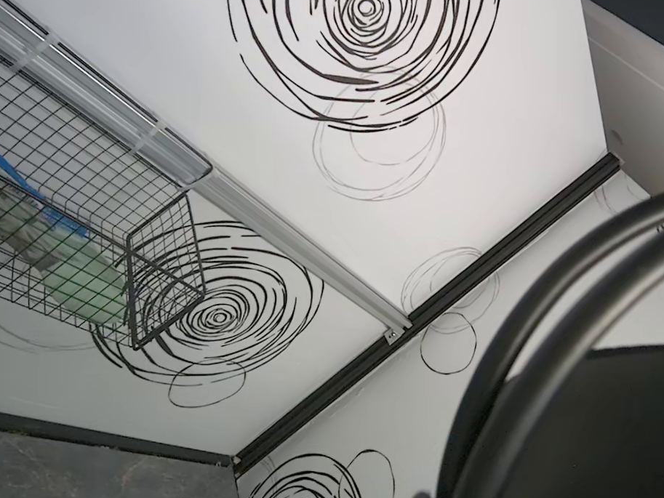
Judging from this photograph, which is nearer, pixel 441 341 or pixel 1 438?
pixel 1 438

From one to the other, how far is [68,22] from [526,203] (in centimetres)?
70.9

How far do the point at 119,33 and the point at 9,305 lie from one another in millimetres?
356

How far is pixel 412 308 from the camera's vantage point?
969 millimetres

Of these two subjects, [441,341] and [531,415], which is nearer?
[531,415]

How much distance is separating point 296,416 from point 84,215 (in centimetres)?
58.9

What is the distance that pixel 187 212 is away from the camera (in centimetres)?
67.2

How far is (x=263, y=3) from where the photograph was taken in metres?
0.531

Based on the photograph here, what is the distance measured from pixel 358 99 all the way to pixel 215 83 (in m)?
0.166

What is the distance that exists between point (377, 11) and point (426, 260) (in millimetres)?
444

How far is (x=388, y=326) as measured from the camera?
949 millimetres

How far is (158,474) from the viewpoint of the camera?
0.883 m

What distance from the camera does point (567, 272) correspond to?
0.261 ft

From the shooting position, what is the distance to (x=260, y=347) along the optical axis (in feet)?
2.929

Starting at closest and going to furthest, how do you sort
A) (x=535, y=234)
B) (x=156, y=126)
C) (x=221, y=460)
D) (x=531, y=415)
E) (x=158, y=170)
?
(x=531, y=415)
(x=156, y=126)
(x=158, y=170)
(x=535, y=234)
(x=221, y=460)

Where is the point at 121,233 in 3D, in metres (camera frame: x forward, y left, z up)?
(0.627, 0.225, 0.018)

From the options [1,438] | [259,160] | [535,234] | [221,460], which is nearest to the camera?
[259,160]

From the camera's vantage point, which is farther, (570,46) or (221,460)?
(221,460)

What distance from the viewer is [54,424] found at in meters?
0.814

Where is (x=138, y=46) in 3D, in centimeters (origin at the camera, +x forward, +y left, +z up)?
(53.0, 17.8, 18.5)

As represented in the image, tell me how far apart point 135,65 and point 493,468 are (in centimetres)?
55.5

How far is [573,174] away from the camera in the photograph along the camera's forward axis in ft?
2.811

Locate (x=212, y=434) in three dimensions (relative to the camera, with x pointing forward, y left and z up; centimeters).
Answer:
(99.4, 20.4, -32.0)
